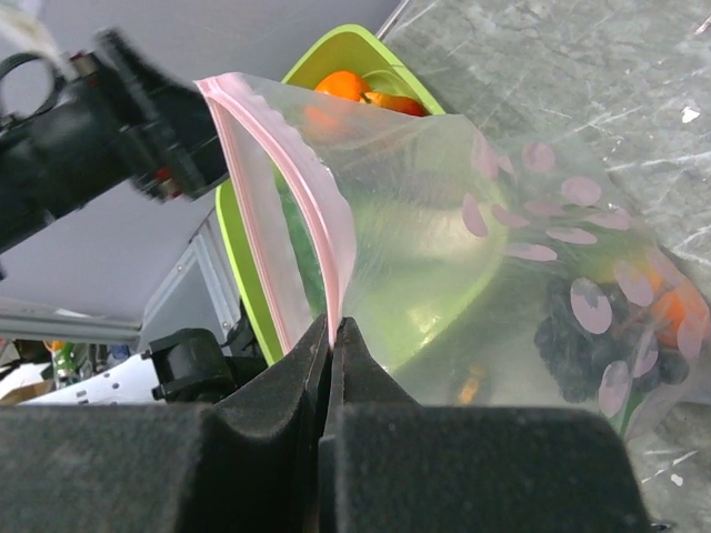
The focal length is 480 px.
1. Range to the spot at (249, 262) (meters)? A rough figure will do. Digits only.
0.56
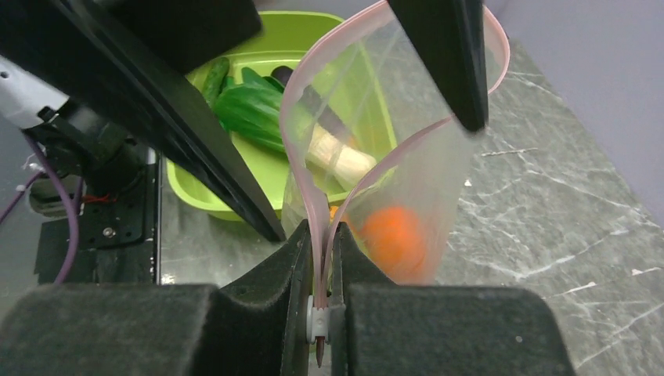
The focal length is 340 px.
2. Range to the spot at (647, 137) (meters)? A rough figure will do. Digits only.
0.51
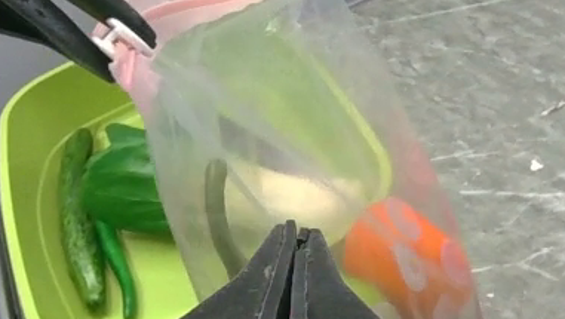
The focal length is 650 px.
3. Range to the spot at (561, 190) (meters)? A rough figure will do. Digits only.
0.51
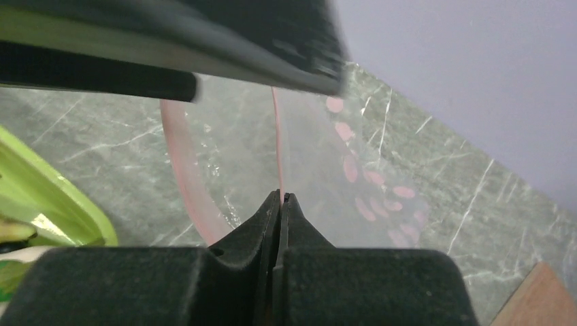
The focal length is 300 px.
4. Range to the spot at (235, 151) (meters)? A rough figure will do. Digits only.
0.39
